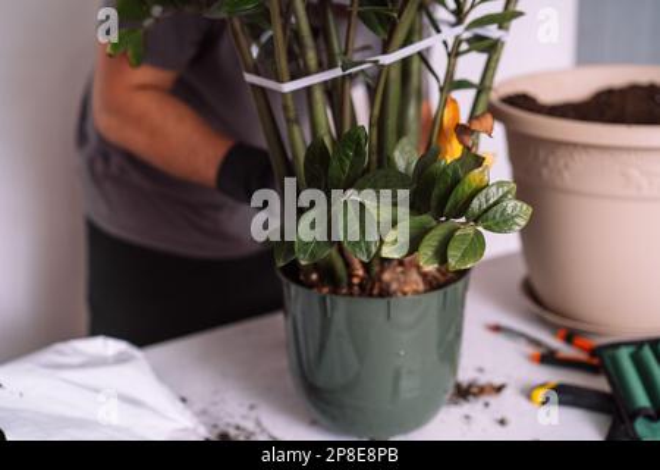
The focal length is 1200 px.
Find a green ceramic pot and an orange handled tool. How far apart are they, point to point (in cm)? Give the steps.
Green ceramic pot: pixel (374, 356), depth ≈ 127.3 cm
Orange handled tool: pixel (575, 340), depth ≈ 150.1 cm
Gap across the image ≈ 26.0 cm
Depth gap = 150.1 - 127.3 = 22.8 cm
Distance = √(gap across the image² + depth gap²) = √(26.0² + 22.8²) = 34.6 cm
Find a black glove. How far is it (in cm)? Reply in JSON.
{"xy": [244, 172], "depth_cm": 153.5}
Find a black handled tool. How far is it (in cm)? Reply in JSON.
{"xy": [566, 360], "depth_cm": 145.3}
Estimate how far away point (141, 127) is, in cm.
172.0
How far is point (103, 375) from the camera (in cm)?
135.6
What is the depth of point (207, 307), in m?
1.94
